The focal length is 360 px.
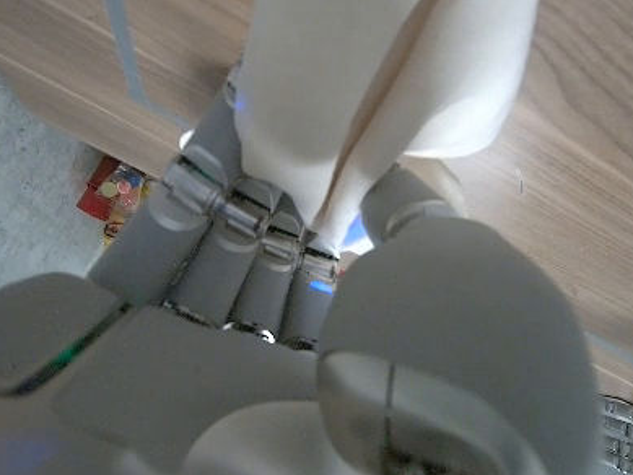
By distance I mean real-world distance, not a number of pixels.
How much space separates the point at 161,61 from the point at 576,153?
1.205 ft

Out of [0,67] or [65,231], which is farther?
[65,231]

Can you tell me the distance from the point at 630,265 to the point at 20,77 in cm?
77.7

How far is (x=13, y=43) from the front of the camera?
426 mm

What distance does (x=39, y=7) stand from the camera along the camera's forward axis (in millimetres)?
351

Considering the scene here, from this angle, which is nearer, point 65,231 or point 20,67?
point 20,67

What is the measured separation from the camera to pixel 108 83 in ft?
1.411

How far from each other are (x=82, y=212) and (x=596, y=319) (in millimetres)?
1178

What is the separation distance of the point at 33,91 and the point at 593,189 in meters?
0.699

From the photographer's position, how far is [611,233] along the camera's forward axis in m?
0.336

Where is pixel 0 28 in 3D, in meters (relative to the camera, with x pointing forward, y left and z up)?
(0.407, 0.355, 0.217)

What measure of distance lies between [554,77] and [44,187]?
0.913 m

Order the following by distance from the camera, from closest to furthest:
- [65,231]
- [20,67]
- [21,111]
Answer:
[20,67] → [21,111] → [65,231]

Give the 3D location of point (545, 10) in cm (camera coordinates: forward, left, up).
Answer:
(19.6, -12.2, 11.1)

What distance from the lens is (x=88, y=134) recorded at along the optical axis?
59.4 centimetres

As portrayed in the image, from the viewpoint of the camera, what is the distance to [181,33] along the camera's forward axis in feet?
1.015

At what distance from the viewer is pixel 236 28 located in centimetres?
28.3

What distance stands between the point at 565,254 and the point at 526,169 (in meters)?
0.148

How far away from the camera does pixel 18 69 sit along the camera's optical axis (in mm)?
481

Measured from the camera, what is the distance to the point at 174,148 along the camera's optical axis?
1.717 ft

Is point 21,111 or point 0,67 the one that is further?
point 21,111

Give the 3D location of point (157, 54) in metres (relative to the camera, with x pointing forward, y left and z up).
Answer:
(0.347, 0.152, 0.161)

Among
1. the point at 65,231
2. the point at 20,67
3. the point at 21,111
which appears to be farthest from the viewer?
the point at 65,231
